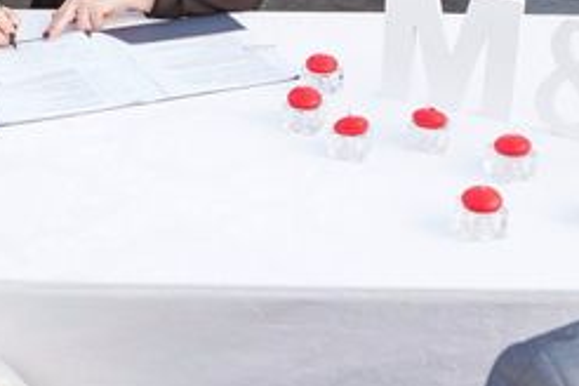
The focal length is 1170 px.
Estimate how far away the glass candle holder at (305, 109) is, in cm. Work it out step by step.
Edge pixels: (305, 85), (305, 133)
Actual size ≈ 9.0 cm
Size in pixels = 133 - 85 = 48 px
Depth = focal length * actual size / size in pixels = 1170 * 9.0 / 48 = 219.4 cm
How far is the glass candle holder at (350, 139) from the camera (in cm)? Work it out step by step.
Edge pixels: (350, 113), (350, 160)
Actual size ≈ 8.3 cm
Size in pixels = 160 - 113 = 47 px
Depth = focal length * actual size / size in pixels = 1170 * 8.3 / 47 = 206.6 cm
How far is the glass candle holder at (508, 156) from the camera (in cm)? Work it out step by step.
Edge pixels: (511, 131), (511, 181)
Actual size ≈ 8.5 cm
Size in pixels = 181 - 131 = 50 px
Depth = focal length * actual size / size in pixels = 1170 * 8.5 / 50 = 198.9 cm
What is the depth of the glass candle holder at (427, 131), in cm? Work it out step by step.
Edge pixels: (429, 105), (430, 152)
Actual size ≈ 8.5 cm
Size in pixels = sqrt((430 - 429)^2 + (152 - 105)^2) = 47 px
Depth = focal length * actual size / size in pixels = 1170 * 8.5 / 47 = 211.6 cm
